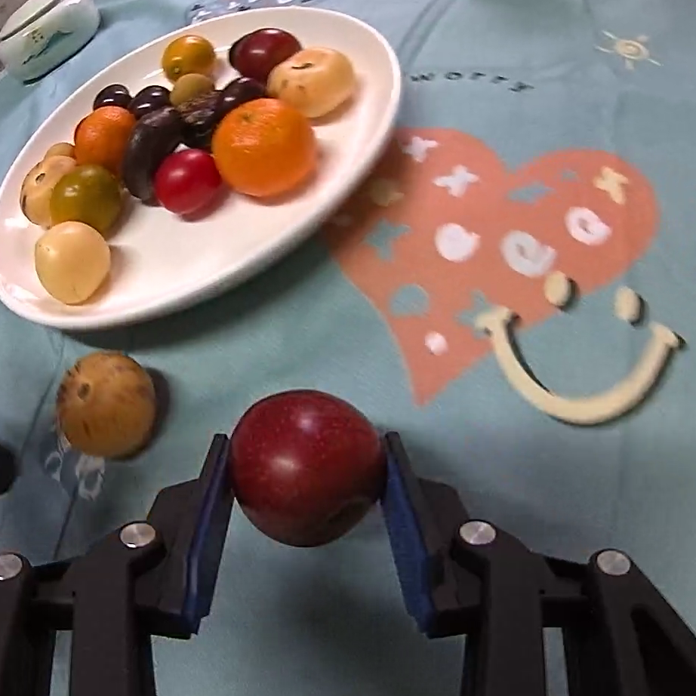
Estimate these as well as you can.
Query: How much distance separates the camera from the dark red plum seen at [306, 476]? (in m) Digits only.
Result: 0.097
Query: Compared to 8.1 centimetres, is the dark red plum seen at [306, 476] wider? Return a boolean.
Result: False
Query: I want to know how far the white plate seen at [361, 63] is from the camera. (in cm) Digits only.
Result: 22.1
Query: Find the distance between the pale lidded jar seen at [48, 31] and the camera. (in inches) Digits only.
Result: 15.2
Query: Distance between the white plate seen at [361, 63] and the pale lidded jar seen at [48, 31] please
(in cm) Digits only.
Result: 41.6
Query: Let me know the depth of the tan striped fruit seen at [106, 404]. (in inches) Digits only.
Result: 6.1
